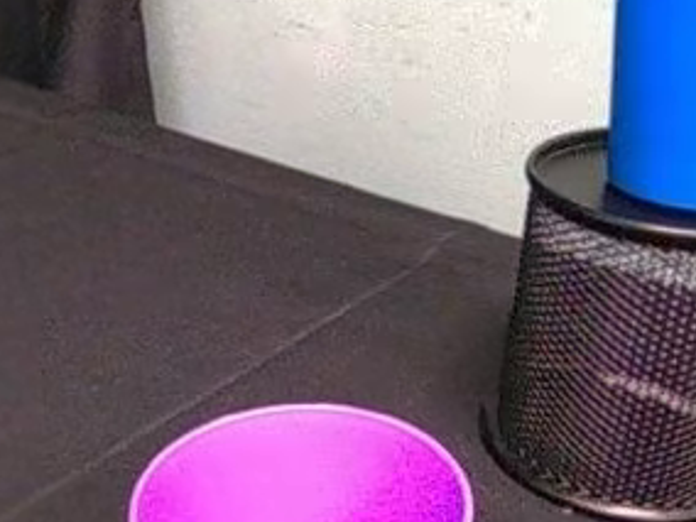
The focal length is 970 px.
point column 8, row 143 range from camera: 592 mm.
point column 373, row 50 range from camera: 854 mm.
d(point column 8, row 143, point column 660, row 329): 442 mm.
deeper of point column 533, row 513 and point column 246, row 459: Point column 533, row 513.
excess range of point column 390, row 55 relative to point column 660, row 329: 564 mm.
